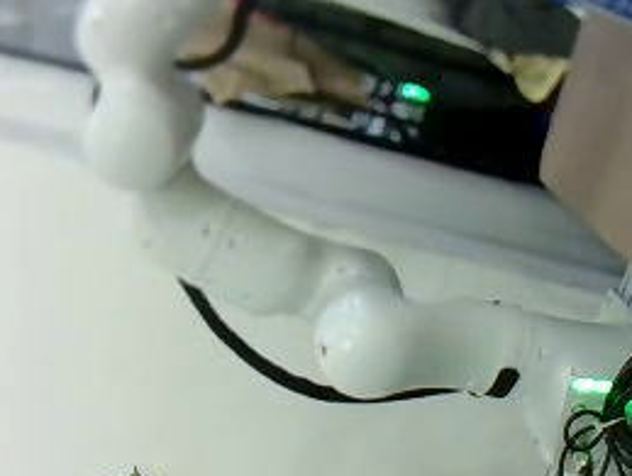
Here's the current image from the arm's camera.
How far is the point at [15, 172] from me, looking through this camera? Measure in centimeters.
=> about 159.2 cm
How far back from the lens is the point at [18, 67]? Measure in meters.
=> about 1.679 m
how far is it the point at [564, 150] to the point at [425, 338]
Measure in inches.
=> about 11.5 in
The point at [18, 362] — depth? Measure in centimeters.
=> about 170.3 cm
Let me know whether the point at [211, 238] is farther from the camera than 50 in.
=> no
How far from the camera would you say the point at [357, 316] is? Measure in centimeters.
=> about 89.9 cm
